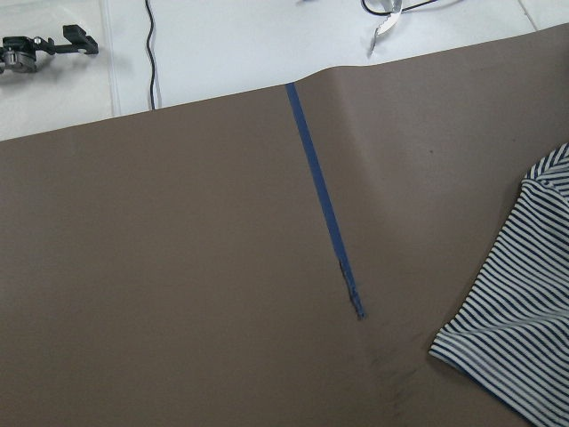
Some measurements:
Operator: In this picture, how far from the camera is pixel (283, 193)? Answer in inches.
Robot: Somewhere near 16.0 inches.
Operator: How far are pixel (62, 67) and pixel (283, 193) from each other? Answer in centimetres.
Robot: 38.6 centimetres or so.
